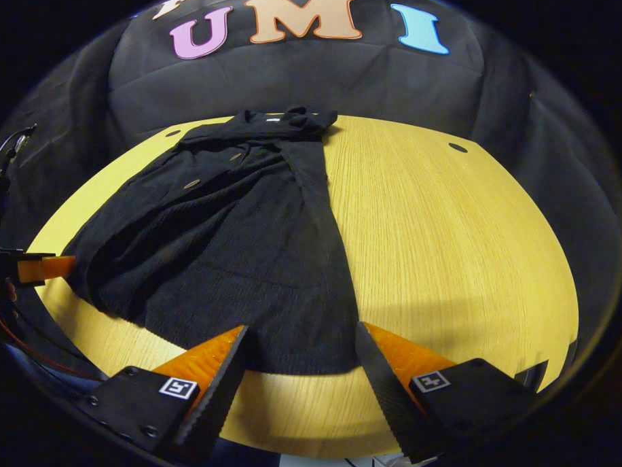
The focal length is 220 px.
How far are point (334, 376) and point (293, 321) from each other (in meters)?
0.050

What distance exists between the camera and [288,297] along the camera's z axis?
148mm

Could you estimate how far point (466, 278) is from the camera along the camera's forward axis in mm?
160

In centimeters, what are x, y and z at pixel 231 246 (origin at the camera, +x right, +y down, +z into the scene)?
(-6.7, 1.1, 18.2)

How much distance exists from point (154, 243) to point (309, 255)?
0.436 ft

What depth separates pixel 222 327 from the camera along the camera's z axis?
0.421 feet

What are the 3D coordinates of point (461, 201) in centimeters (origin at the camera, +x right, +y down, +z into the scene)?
(20.1, -5.4, 24.9)

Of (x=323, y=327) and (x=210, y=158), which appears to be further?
(x=210, y=158)

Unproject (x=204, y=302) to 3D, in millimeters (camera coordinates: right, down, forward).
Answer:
(-77, 55, 141)

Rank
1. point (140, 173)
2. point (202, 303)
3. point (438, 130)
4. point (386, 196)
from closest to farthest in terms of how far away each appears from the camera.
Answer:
1. point (202, 303)
2. point (386, 196)
3. point (140, 173)
4. point (438, 130)

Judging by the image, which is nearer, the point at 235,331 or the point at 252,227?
the point at 235,331

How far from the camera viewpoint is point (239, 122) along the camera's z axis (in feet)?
1.482

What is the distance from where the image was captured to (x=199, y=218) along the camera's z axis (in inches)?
7.60

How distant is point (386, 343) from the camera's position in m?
0.103

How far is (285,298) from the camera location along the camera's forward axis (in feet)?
0.485

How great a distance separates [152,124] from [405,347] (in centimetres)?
106.0

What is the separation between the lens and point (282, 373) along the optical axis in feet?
0.354

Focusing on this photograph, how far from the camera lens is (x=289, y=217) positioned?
0.689 ft

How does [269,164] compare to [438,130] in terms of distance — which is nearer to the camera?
[269,164]

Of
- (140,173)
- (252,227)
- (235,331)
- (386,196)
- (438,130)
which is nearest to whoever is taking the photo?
(235,331)

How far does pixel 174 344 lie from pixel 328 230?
6.33 inches

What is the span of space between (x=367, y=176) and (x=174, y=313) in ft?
0.894

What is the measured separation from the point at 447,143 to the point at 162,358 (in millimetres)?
679
